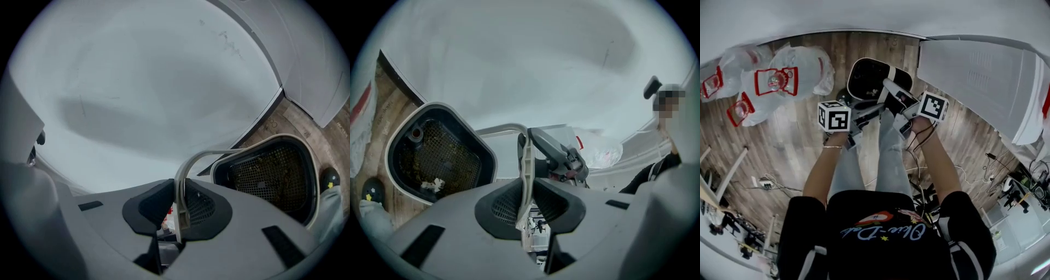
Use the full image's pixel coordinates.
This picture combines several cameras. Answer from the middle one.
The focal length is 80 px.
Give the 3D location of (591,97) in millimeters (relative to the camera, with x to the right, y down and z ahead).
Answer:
(302, -193, 295)

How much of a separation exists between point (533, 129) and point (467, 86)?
29.1 cm

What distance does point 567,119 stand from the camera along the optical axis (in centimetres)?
43.4

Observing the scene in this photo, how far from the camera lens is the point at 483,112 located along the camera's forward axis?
343mm

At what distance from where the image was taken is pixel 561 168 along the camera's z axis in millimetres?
151

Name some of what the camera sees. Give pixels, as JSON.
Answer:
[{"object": "pale wall", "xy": [515, 55]}, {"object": "container", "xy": [445, 150]}]

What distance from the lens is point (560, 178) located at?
0.155 meters

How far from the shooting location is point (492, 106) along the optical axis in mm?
322

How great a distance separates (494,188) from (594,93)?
46.4 cm

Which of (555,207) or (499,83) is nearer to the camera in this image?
(555,207)

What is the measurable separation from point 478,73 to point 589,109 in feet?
1.688

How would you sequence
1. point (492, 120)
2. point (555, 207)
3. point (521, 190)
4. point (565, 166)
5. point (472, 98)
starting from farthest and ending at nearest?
1. point (492, 120)
2. point (472, 98)
3. point (565, 166)
4. point (521, 190)
5. point (555, 207)

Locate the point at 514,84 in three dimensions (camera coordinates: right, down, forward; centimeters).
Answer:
(-3.9, -18.8, 24.9)

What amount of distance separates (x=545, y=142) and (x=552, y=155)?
28mm

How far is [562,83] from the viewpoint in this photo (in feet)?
0.822

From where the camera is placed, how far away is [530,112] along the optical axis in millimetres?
374

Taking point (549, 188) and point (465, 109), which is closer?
point (549, 188)

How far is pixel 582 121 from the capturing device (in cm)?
44.8
